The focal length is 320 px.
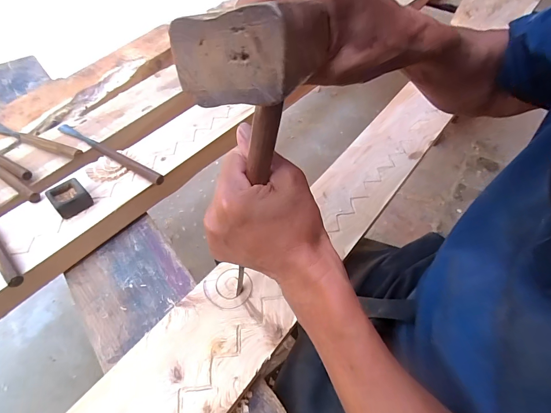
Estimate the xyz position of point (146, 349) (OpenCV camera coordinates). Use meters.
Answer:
(-0.139, 0.155, 0.331)

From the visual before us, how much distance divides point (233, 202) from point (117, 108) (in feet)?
1.719

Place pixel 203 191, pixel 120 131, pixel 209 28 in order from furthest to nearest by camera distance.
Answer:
pixel 203 191, pixel 120 131, pixel 209 28

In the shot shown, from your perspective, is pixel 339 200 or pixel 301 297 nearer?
pixel 301 297

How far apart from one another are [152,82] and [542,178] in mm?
680

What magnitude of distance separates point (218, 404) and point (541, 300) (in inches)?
11.12

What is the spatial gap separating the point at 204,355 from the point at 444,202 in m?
1.260

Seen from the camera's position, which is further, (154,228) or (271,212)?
(154,228)

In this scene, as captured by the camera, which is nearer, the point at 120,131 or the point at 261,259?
the point at 261,259

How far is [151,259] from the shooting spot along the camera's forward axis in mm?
465

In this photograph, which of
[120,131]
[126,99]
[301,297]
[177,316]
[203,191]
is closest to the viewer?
[301,297]

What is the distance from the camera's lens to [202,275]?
109.0 centimetres

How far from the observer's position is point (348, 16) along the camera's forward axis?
0.742 feet

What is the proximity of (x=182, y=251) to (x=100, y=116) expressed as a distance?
61.2cm

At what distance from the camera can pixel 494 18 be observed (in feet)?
3.501

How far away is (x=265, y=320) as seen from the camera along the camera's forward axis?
14.40 inches

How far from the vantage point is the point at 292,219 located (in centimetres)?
23.9

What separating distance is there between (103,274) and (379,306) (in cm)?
39.0

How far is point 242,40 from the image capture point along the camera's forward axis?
0.148m

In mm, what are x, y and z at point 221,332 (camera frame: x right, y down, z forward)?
(-61, 142, 351)

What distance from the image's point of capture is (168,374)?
0.319 meters

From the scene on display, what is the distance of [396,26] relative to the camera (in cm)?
24.9

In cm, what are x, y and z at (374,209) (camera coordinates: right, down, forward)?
(14.8, 0.5, 49.1)
